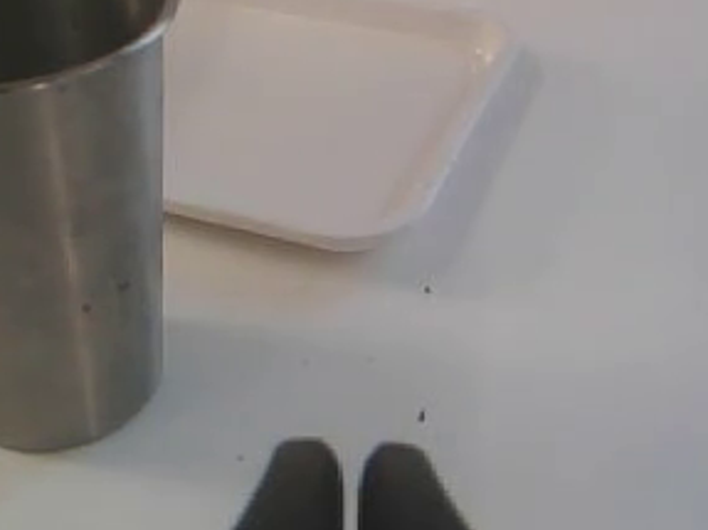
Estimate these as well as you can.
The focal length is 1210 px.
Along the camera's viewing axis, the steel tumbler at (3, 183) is 26.6 cm out.
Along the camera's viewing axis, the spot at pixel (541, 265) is 40.5 cm out.
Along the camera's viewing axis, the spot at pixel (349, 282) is 39.7 cm out.
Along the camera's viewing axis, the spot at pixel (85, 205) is 28.1 cm out.
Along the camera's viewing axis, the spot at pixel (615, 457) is 33.6 cm out.
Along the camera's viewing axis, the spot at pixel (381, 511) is 10.0 cm out.
